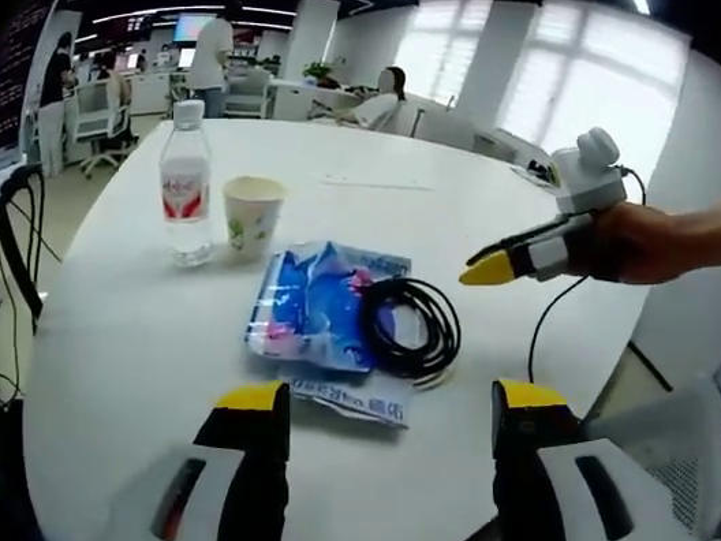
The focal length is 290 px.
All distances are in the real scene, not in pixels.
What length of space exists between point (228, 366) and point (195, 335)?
0.047 meters

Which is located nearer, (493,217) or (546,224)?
(546,224)

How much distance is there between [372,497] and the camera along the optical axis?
15.9 centimetres

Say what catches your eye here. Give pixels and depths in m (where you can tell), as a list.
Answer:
- paper cup (250,215): 0.286 m
- blue packet (306,309): 0.242 m
- coiled black cable (408,328)
- water bottle (185,198)
- smaller printed sachet (354,403): 0.201 m
- white table (122,342)

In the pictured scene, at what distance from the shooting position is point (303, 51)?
4548 mm

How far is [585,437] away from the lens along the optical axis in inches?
2.19

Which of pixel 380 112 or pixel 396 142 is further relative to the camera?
pixel 380 112

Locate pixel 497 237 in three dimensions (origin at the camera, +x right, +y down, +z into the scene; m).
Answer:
(0.290, -0.070, 0.562)

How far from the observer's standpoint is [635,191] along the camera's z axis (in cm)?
146.0

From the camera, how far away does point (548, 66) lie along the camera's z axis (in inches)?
73.78

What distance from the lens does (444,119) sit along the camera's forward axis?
185.4cm

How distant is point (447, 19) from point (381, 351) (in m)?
4.678

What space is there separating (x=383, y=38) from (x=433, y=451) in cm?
594.2

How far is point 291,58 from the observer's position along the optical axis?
456.3 cm

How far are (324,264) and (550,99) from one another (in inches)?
117.79

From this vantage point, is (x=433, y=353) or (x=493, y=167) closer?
(x=433, y=353)

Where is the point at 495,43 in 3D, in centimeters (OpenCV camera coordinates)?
(150.0, -266.6, 232.1)

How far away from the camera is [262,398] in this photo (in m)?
0.090
